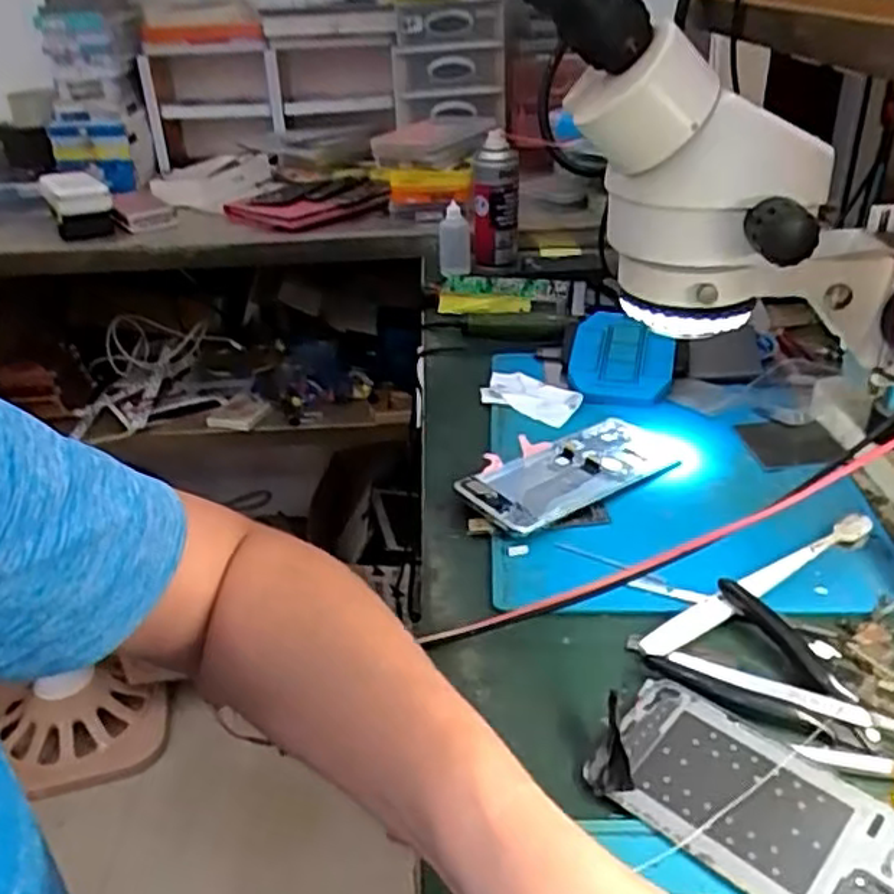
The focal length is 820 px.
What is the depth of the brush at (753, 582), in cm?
47.9
